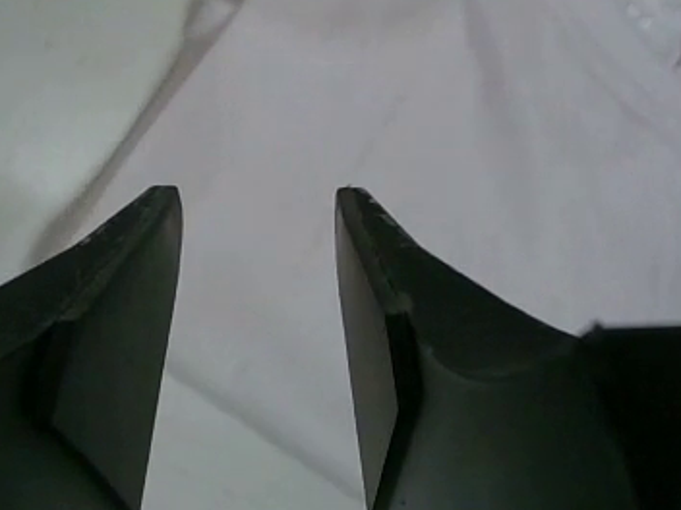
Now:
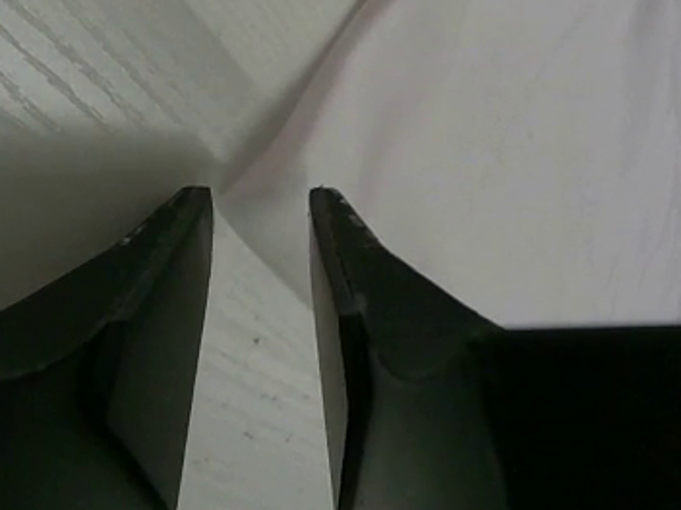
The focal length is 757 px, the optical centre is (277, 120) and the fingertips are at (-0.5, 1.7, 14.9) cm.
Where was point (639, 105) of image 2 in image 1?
[522, 164]
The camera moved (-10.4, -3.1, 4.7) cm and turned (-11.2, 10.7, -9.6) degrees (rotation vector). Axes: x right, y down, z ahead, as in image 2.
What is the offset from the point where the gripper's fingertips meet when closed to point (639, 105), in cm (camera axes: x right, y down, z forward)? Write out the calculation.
Match in image 1: (522, 164)
Lens distortion: small
Without the rotation = (522, 164) rotated by (11.2, -10.7, 9.6) degrees = (376, 44)
Parallax in x = 376 - 639 = -263 px
Pixels from centre = 376 - 277 = 99 px
Depth = (focal length × move right - pixels from centre × move ahead) / parallax = (757 × (-10.4) - 99 × 4.7) / (-263) = (-7872.8 - 465.3) / (-263) = -8338.1 / (-263) = 31.7 cm
Right of the camera ≈ 15.3 cm
Down from the camera ≈ -0.7 cm
From the fingertips = (right, down, depth) - fingertips = (15.3, -0.7, 31.7) - (-0.5, 1.7, 14.9) = (15.8, -2.4, 16.8) cm
Between the fingers? no
